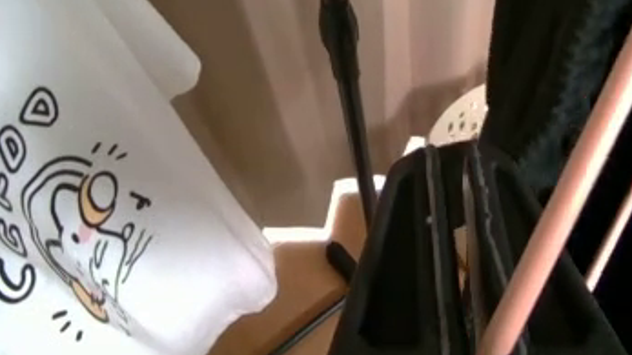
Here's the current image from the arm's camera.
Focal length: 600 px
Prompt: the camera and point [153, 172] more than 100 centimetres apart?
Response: no

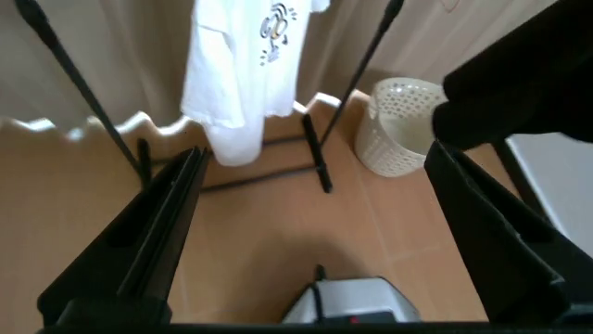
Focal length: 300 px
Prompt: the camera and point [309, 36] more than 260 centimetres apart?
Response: no

